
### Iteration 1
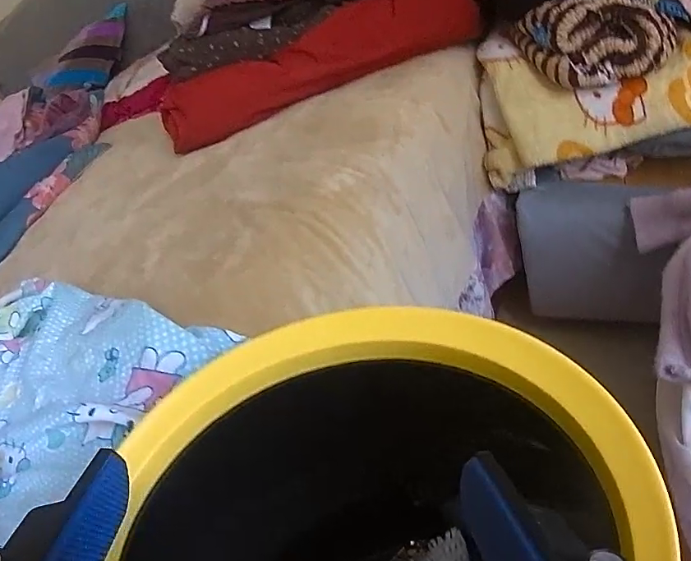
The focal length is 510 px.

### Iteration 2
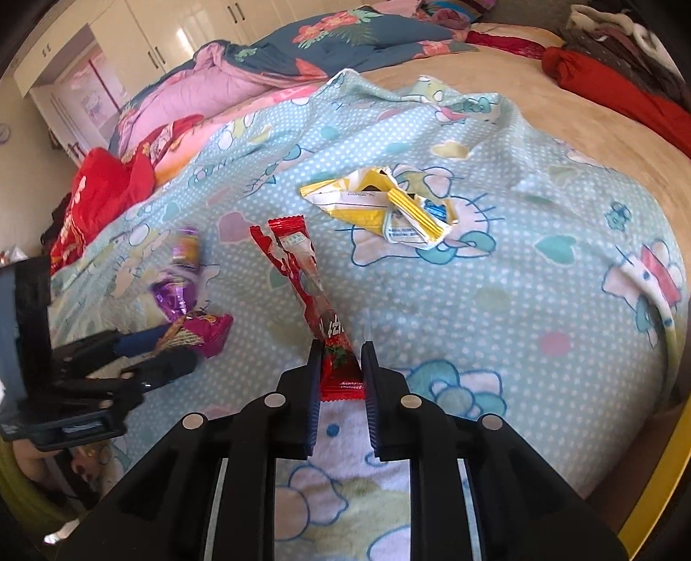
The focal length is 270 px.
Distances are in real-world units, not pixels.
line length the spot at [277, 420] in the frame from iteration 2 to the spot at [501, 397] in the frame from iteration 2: 3.8 inches
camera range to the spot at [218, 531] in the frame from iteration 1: 10.5 inches
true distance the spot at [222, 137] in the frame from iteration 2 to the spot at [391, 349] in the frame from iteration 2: 16.0 inches
